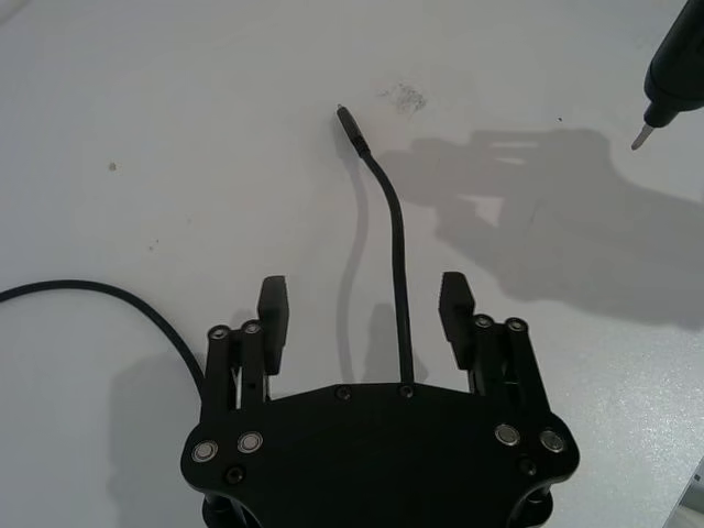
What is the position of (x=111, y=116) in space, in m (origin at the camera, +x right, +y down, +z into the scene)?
(-0.147, -0.086, 0.261)

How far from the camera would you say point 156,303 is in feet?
0.70

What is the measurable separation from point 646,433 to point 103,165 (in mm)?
306

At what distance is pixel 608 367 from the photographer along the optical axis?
198 mm

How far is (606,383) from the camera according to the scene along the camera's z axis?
0.642 ft

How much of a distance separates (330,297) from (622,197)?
0.17 m

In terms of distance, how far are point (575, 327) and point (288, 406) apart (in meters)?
0.16

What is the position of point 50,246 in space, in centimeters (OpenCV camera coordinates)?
(-16.0, -0.5, 22.6)

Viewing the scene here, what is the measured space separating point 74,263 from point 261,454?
0.605 ft

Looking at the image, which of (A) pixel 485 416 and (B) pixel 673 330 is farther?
(B) pixel 673 330

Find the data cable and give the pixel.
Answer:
(393, 220)

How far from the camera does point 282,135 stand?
0.25m

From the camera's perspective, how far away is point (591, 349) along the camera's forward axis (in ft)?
0.66

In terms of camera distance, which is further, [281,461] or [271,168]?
[271,168]

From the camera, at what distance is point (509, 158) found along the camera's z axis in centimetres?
24.3

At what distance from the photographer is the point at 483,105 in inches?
10.21

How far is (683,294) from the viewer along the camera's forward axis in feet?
0.70

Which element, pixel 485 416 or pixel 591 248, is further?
pixel 591 248
